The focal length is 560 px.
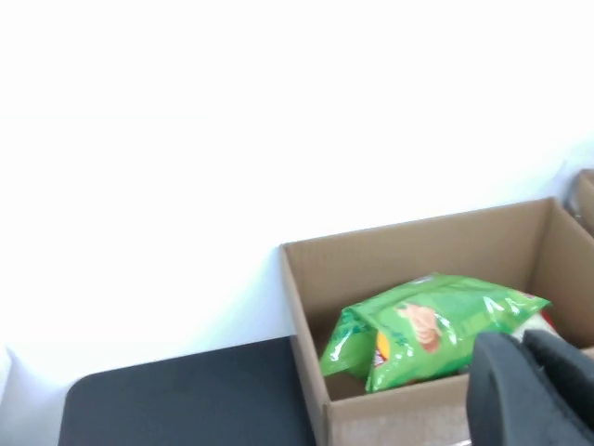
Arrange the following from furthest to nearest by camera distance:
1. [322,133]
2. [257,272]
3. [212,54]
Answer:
[257,272], [322,133], [212,54]

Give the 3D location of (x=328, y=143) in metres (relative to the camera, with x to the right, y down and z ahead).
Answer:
(0.033, -0.084, 0.539)

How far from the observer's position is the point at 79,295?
592mm

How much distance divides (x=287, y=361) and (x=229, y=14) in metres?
0.398

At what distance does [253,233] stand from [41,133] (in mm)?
220

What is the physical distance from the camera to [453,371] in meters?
0.497

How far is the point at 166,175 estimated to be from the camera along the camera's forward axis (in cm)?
52.5

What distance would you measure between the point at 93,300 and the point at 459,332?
1.229 feet

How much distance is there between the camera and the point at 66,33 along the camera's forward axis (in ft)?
1.432

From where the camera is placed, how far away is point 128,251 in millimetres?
569

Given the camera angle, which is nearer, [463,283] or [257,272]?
[463,283]

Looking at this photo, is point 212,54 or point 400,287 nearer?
point 212,54

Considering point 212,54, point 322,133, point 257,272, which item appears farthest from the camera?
point 257,272

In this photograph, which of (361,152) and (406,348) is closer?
(406,348)

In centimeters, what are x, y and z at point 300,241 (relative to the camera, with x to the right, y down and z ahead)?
(0.7, 1.1, 60.1)

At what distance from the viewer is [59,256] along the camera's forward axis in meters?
0.556

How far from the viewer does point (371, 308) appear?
51.4cm

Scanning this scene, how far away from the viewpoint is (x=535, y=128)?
0.581 m

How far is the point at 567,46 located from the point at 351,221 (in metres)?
0.266

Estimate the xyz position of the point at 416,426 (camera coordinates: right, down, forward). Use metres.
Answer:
(0.101, 0.160, 0.463)

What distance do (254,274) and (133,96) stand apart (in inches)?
9.41

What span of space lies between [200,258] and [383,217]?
20.3cm

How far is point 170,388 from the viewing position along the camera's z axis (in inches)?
25.61
